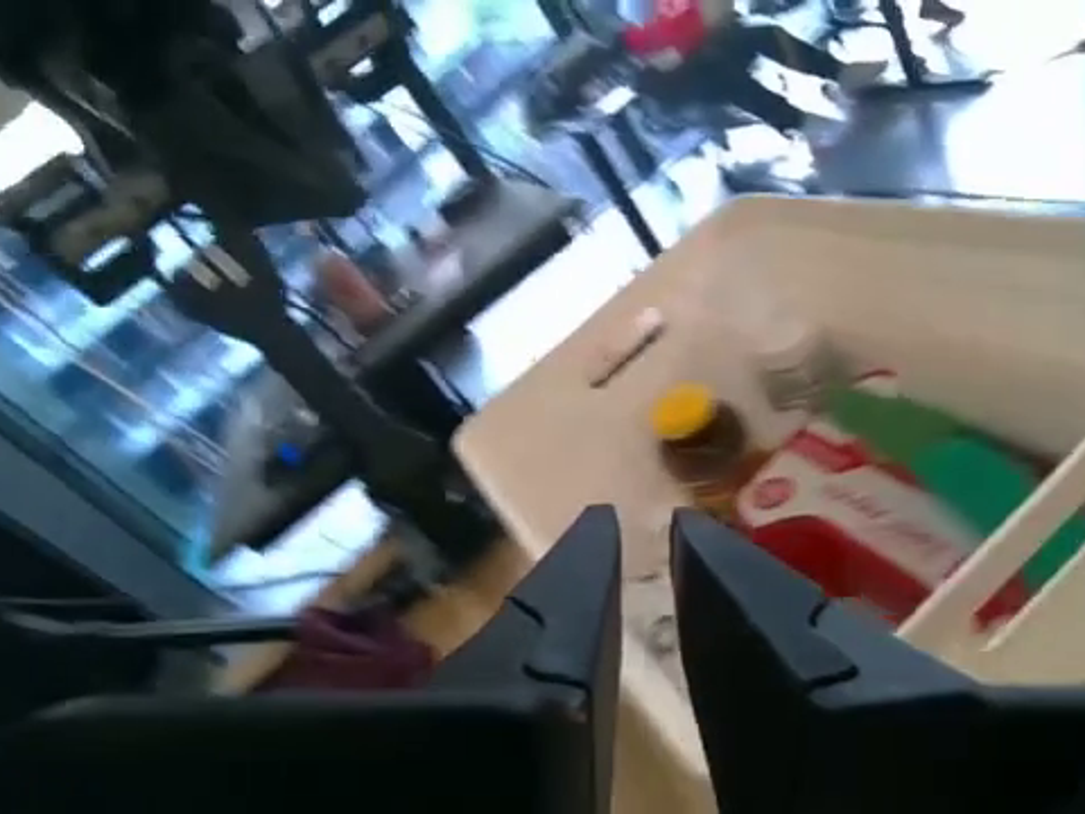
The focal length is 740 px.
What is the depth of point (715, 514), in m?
0.580
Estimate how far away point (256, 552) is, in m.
1.121
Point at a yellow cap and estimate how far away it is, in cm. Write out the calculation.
Position in the image: (686, 410)
Opposite edges: (652, 412), (715, 412)
Apparent size = 715 - 652 = 63 px
True size ≈ 5.1 cm
Depth = focal length * true size / apparent size = 740 * 5.1 / 63 = 59.9 cm
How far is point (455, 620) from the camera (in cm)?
76.3
